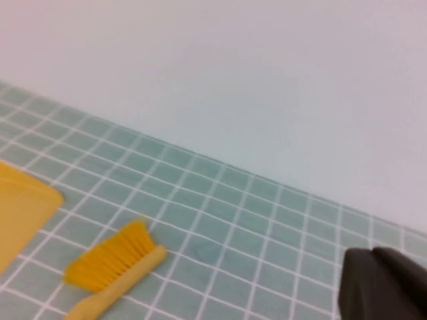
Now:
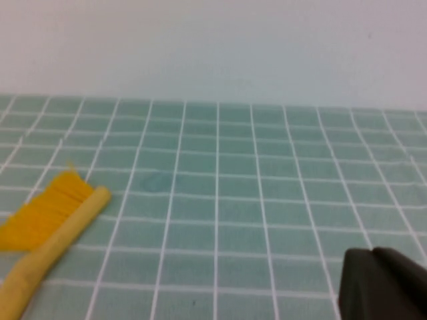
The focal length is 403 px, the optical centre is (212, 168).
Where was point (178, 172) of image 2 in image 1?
[228, 246]
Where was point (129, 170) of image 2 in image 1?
[187, 231]
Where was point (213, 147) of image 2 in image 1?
[264, 229]
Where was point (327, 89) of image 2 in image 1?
[386, 202]
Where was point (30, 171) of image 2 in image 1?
[107, 207]
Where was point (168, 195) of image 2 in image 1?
[213, 268]
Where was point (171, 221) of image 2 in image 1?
[209, 297]
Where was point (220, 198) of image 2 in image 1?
[257, 286]
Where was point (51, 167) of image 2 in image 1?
[125, 208]
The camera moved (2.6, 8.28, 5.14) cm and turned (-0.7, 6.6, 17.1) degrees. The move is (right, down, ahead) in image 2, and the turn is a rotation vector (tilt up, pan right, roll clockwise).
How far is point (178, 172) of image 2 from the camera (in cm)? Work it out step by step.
Match in image 1: (228, 246)
Lens distortion: small
Without the rotation = (228, 246) rotated by (0.7, -6.6, -17.1) degrees = (204, 240)
Parallax in y = 240 - 172 = 68 px
Pixels from centre = 240 - 168 = 72 px
Depth = (focal length × move down - pixels from centre × move ahead) / parallax = (403 × 8.28 - 72 × 5.14) / 68 = (3336.84 - 370.08) / 68 = 2966.76 / 68 = 43.6 cm
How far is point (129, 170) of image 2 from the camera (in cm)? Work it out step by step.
Match in image 1: (187, 231)
Lens distortion: small
Without the rotation = (187, 231) rotated by (0.7, -6.6, -17.1) degrees = (160, 238)
Parallax in y = 238 - 170 = 68 px
Pixels from centre = 238 - 168 = 70 px
Depth = (focal length × move down - pixels from centre × move ahead) / parallax = (403 × 8.28 - 70 × 5.14) / 68 = (3336.84 - 359.8) / 68 = 2977.04 / 68 = 43.8 cm
